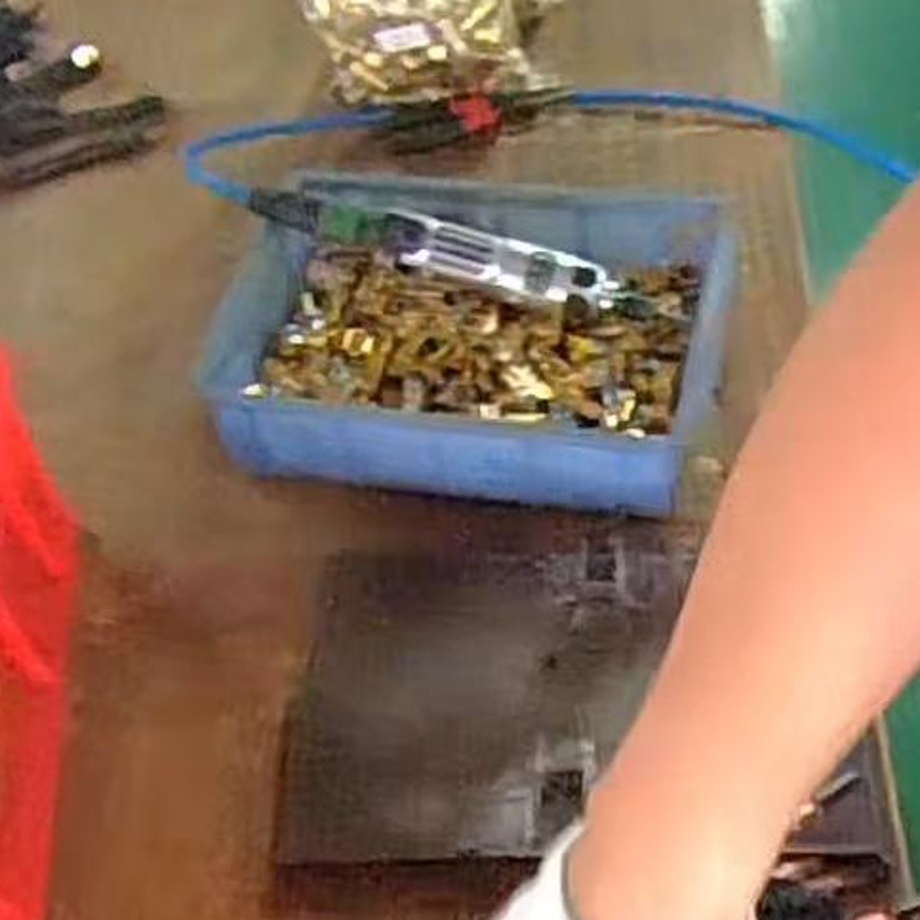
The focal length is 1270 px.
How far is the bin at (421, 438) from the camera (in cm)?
81.4
